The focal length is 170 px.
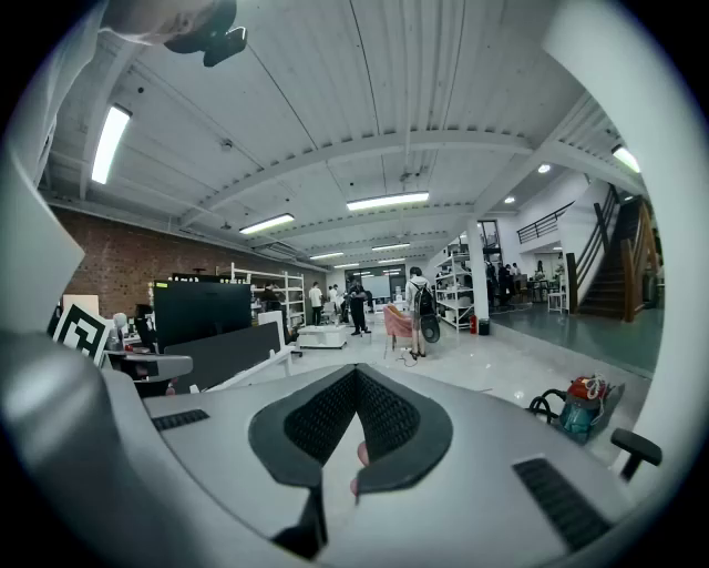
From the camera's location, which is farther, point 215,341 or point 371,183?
point 371,183

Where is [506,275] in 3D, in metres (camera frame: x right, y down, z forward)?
(4.272, -0.210, 3.892)

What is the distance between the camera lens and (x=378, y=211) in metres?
3.49

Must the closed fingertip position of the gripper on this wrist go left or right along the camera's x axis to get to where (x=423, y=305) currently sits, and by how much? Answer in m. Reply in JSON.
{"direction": "right", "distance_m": 1.051}

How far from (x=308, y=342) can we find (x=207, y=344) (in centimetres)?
308.5

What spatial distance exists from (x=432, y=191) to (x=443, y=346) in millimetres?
2940

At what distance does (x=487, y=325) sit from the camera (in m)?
3.10

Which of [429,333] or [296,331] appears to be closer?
[429,333]

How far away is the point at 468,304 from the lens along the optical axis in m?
3.65

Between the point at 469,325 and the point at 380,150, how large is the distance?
162.47 inches

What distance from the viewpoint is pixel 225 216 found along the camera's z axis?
267.3 cm

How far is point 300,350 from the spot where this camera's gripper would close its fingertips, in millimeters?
3810

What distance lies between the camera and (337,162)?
1.66m

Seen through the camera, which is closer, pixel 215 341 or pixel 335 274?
pixel 215 341

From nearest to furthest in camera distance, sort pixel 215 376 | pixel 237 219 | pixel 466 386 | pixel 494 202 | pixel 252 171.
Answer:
pixel 215 376 → pixel 466 386 → pixel 252 171 → pixel 494 202 → pixel 237 219

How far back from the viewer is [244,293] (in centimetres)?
97.4

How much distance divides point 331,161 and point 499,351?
145.62 inches

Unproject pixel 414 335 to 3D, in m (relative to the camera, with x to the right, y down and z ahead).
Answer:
(0.962, 0.902, 2.713)

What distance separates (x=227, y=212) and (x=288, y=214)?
1.43m

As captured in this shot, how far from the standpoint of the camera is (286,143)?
1471 millimetres

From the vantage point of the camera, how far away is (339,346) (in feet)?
11.07

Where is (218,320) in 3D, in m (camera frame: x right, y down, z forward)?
(-0.806, 0.214, 0.786)

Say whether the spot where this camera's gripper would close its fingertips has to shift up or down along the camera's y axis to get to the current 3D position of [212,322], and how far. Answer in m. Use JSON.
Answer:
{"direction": "down", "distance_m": 0.166}

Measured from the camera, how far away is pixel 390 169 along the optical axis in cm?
210.4

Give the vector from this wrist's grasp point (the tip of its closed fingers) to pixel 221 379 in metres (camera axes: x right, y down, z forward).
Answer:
(-0.708, 0.451, 0.542)

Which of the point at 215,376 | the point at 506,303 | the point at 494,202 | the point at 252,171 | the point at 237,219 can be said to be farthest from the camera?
the point at 506,303

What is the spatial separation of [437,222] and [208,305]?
4930 millimetres
